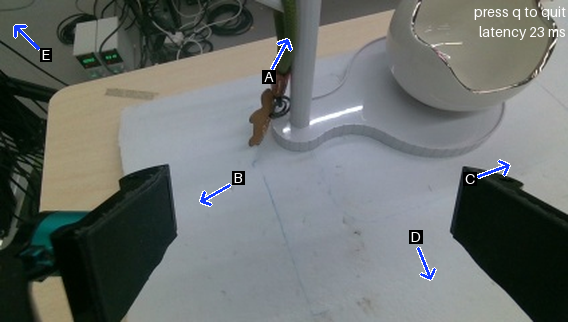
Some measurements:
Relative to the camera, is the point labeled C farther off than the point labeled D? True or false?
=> True
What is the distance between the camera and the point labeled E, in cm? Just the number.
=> 142.5
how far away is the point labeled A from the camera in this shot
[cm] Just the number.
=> 20.0
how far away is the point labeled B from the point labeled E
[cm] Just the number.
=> 183.7
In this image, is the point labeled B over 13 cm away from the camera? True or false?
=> True
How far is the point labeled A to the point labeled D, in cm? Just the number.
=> 21.6
